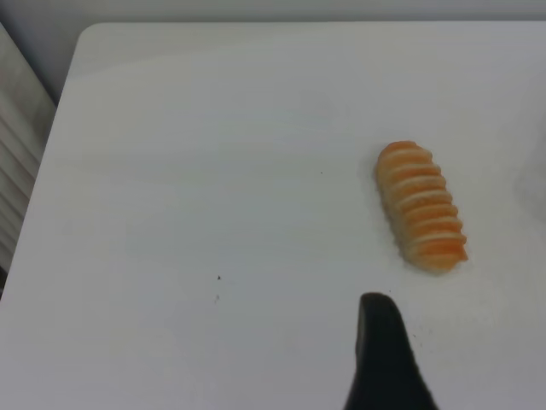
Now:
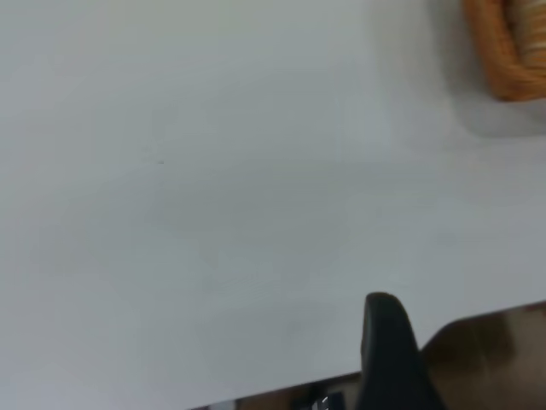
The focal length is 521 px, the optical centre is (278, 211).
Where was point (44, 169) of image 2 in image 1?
[107, 260]
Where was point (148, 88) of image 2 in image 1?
[222, 202]
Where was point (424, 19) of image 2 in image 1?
[500, 193]
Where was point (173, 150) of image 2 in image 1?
[231, 268]
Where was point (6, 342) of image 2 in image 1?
out of view
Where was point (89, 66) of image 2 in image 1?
[172, 170]
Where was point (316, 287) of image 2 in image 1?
out of view
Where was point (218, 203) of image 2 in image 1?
[263, 333]
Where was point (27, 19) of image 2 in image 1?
[128, 115]
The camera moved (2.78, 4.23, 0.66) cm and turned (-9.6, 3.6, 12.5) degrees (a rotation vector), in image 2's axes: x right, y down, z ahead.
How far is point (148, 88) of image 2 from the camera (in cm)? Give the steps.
Match in image 1: (222, 202)
Lens distortion: small
Without the rotation = (222, 202) rotated by (9.6, -3.6, -12.5) degrees = (177, 130)
Disparity in y = 130 - 88 = 42 px
Pixels from centre = 130 - 211 = -81 px
Depth = (focal length * move down - pixels from centre * move ahead) / disparity = (521 * 4.23 - (-81) * 0.66) / 42 = (2203.83 - (-53.46)) / 42 = 2257.29 / 42 = 53.7 cm
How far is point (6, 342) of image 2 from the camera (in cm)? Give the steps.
Match in image 1: out of view, so can't triangulate
Estimated depth ~ 46.0 cm
